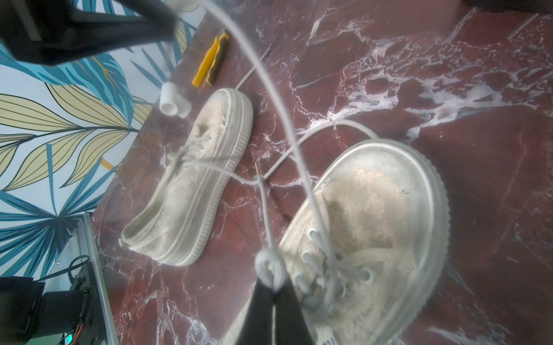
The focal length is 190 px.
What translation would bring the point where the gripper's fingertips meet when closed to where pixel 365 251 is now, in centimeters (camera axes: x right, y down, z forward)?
(6.0, -0.2, 3.0)

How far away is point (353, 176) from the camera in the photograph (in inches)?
5.69

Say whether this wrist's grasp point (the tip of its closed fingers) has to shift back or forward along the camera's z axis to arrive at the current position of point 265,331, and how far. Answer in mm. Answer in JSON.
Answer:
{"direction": "back", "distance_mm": 35}

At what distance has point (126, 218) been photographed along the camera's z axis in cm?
42.8

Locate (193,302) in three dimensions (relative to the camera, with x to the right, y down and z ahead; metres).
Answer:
(-0.099, 0.158, 0.248)

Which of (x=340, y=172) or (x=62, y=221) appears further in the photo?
(x=62, y=221)

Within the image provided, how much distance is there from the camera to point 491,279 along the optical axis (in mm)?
124

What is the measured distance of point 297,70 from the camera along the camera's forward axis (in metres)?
0.288

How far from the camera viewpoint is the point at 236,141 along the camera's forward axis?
0.274 m

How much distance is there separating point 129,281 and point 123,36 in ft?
1.222

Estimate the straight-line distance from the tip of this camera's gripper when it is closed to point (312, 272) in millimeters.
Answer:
46

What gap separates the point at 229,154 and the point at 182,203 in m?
0.084

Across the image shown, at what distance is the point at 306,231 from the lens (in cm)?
15.1

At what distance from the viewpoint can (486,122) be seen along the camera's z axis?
5.94 inches

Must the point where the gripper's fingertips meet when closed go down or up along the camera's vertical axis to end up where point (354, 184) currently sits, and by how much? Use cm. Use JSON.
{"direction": "up", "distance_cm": 4.1}

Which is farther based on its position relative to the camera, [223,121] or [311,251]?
[223,121]

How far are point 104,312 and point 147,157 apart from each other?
0.964ft

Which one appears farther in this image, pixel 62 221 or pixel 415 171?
pixel 62 221

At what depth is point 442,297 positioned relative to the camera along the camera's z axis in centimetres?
13.2

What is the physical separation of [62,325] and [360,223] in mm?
518

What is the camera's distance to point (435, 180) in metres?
0.121

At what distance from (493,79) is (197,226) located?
325 mm

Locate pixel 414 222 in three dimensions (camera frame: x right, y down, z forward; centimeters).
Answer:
(8.5, 2.9, 11.6)

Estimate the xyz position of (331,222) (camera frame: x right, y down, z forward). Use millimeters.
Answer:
(45, 37, 146)

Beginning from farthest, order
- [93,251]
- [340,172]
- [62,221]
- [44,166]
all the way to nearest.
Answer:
[62,221], [44,166], [93,251], [340,172]

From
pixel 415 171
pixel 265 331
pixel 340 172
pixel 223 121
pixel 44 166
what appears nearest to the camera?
pixel 265 331

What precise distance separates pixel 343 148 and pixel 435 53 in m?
0.121
